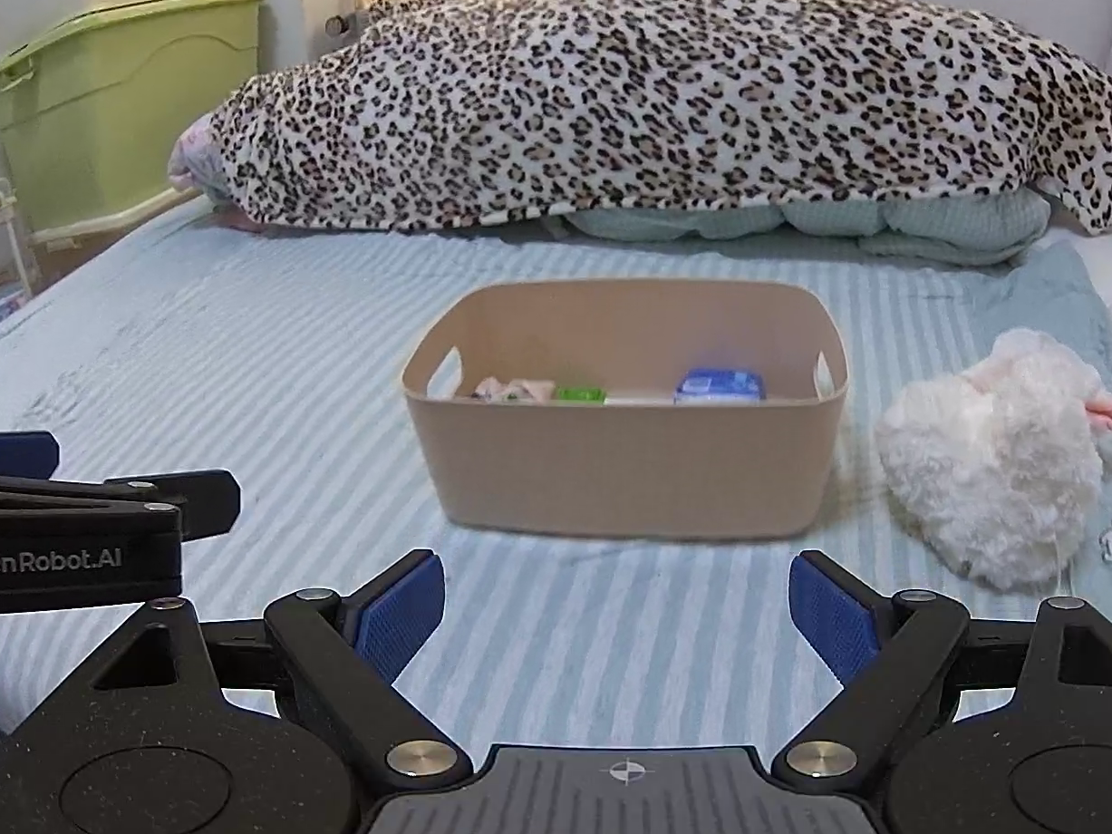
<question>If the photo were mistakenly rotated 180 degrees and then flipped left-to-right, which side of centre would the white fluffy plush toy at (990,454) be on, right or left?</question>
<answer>Right</answer>
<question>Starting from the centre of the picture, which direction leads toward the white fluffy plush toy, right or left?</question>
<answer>Right</answer>
